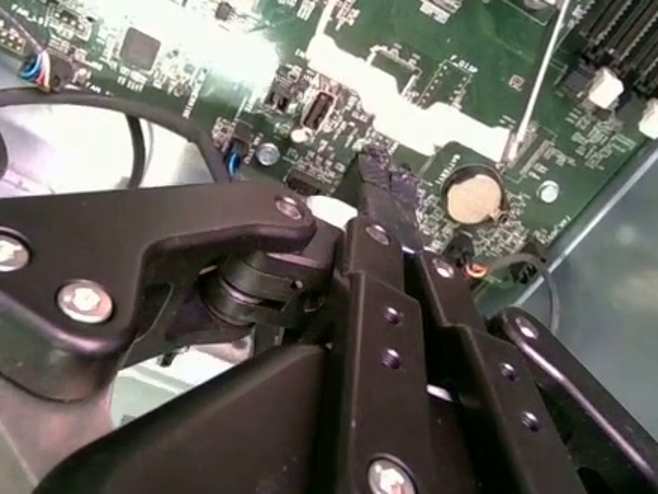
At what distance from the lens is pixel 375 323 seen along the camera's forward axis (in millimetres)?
89

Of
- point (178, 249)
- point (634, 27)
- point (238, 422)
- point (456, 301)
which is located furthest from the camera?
point (634, 27)

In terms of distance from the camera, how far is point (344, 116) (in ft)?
0.660

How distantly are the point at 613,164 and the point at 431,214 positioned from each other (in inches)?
2.59

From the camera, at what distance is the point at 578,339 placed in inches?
7.78

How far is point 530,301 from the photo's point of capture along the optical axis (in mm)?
229

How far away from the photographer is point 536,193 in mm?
216

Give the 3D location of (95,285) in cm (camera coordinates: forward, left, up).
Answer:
(7.4, 2.9, -0.5)

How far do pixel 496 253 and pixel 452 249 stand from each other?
0.020 m

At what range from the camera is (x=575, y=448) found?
103 mm

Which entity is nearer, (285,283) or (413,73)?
(285,283)

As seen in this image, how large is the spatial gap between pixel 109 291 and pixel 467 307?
0.228 ft

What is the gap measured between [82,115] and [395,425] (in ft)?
0.612

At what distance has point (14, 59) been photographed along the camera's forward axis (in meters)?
0.204

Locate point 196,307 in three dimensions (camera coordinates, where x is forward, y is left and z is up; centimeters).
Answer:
(10.7, 2.4, -1.1)

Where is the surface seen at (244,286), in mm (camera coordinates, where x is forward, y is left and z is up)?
(108, 15, -7)

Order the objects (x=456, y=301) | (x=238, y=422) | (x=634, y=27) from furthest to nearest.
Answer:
1. (x=634, y=27)
2. (x=456, y=301)
3. (x=238, y=422)

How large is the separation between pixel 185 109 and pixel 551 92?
12.1cm

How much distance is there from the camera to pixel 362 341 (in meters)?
0.083

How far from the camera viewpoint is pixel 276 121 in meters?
0.202

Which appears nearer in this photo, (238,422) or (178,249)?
(238,422)

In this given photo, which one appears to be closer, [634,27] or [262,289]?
[262,289]

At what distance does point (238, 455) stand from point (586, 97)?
173mm
